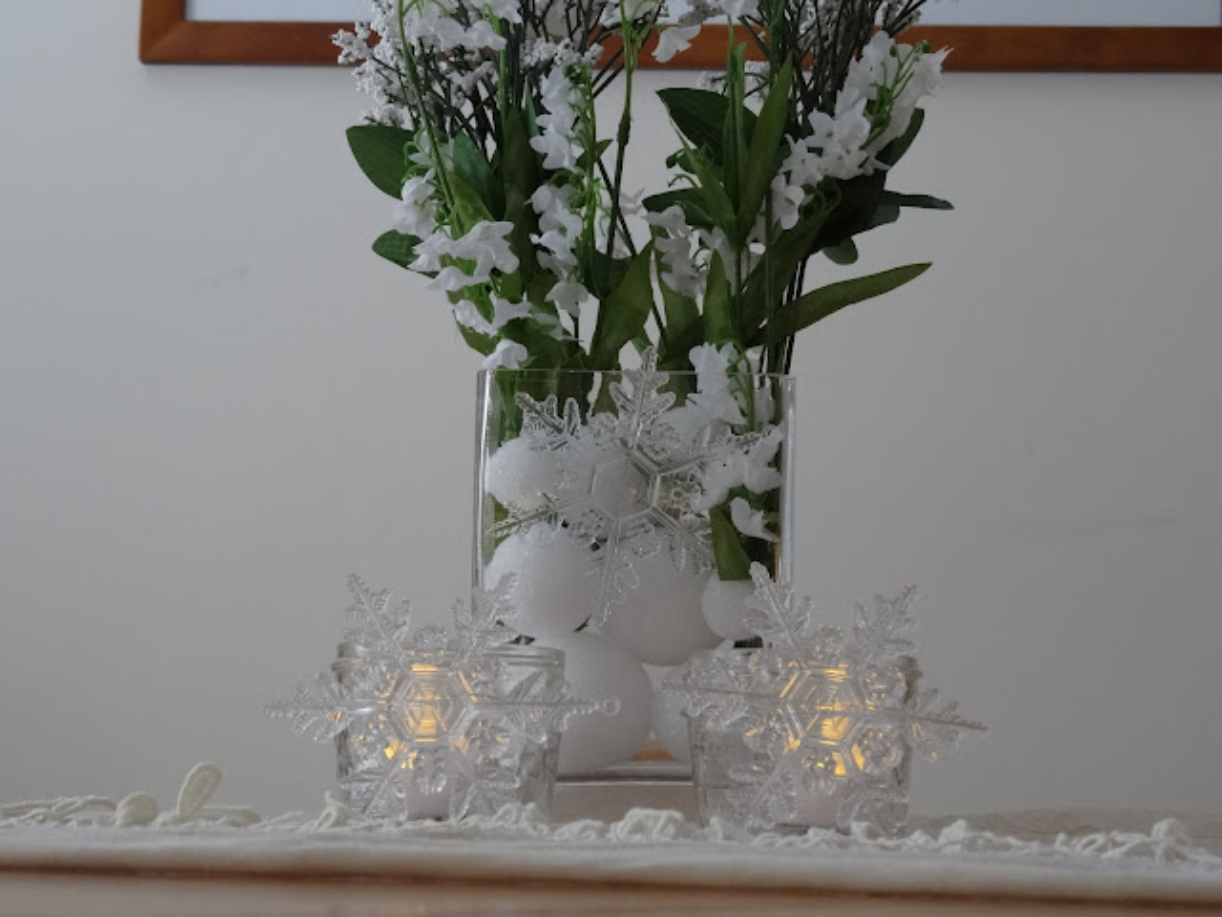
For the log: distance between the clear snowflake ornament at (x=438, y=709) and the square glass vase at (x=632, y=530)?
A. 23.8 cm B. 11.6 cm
B
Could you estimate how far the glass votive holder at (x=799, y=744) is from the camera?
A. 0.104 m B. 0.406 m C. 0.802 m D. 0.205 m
C
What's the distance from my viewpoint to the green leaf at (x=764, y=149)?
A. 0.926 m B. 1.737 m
A
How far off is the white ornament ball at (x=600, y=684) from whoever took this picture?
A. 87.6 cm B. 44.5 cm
A
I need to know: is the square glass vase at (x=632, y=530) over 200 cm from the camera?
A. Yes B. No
B
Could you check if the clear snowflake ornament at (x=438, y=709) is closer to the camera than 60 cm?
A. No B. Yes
A
